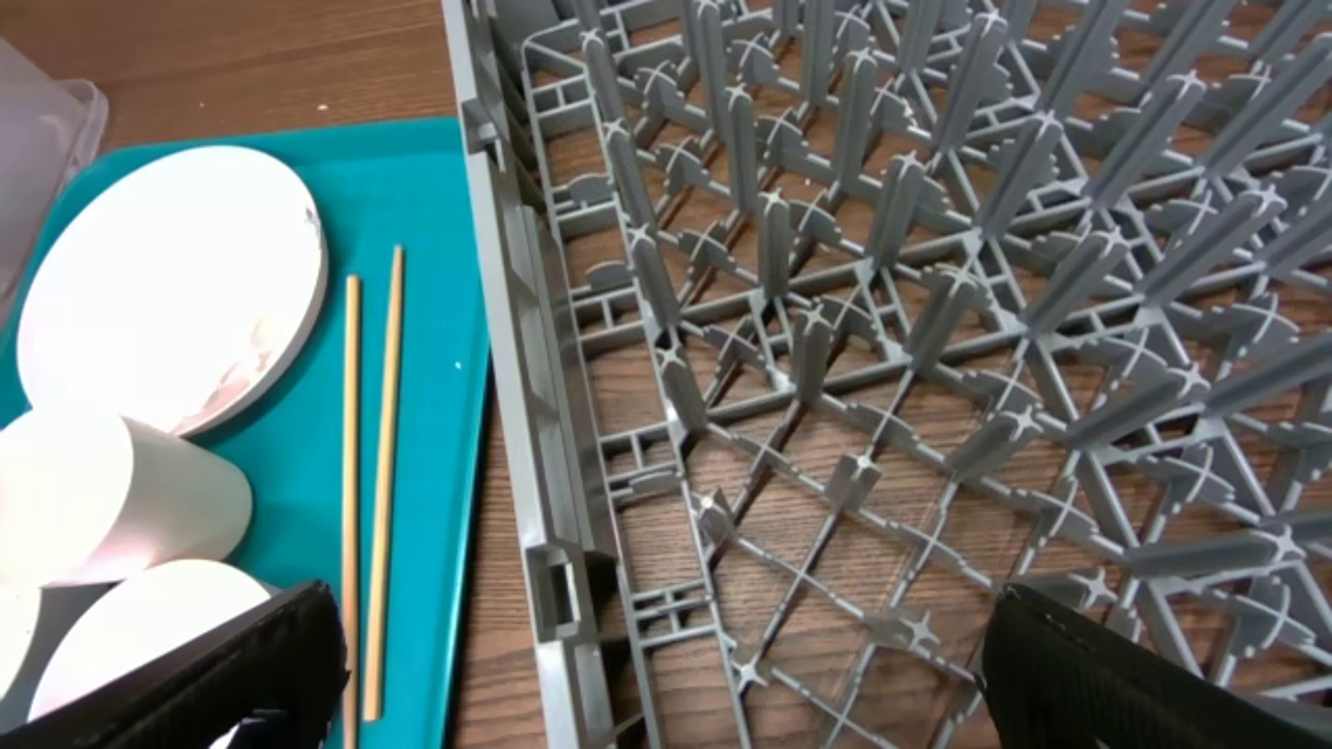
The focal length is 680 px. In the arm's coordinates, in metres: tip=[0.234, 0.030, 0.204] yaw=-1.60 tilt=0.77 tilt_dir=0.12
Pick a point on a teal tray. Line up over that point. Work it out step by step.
Teal tray: pixel (381, 173)
Where the gripper would land: (727, 609)
Gap right in the picture ≈ -0.202 m
Gap up in the picture ≈ 0.245 m
Picture right, in the arm's axes = (cos(yaw), sin(yaw)) = (cos(-1.60), sin(-1.60)) = (-0.029, -1.000)
Picture up, in the arm's axes = (-sin(yaw), cos(yaw)) = (1.000, -0.029)
Move = gap right · picture right + gap up · picture up = -0.202 · (-0.029, -1.000) + 0.245 · (1.000, -0.029) = (0.251, 0.195) m
New position = tip + move = (0.234, 0.030) + (0.251, 0.195) = (0.485, 0.225) m
Distance to move = √(0.251² + 0.195²) = 0.318 m
Lined up before moving (within 0.02 m)? 0.318 ≥ 0.02, so no
